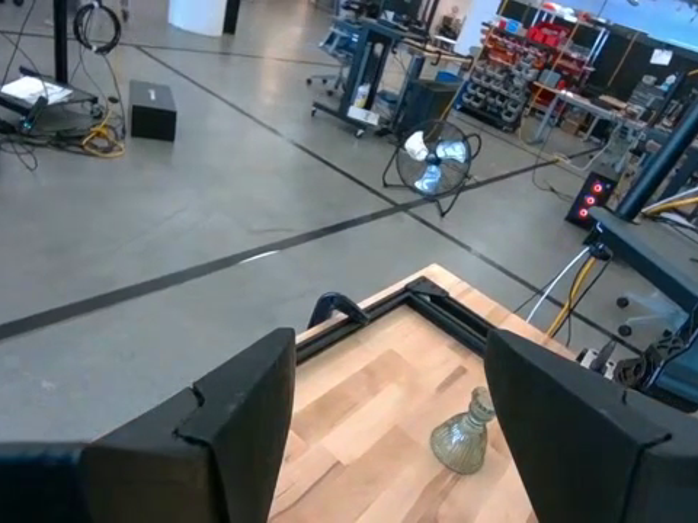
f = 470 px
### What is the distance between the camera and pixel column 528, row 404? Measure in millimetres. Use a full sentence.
The z-distance from the camera to pixel column 528, row 404 is 85 mm.

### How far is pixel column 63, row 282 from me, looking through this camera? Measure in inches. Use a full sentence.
The depth of pixel column 63, row 282 is 70.7 in.

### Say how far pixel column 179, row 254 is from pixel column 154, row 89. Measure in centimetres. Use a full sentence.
Pixel column 179, row 254 and pixel column 154, row 89 sit about 169.6 cm from each other.

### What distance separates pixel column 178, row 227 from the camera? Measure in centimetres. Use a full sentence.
Pixel column 178, row 227 lies at roughly 233.5 cm from the camera.

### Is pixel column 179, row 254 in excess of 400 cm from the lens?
No

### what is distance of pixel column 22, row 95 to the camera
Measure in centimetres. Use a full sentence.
The camera is separated from pixel column 22, row 95 by 268.6 cm.

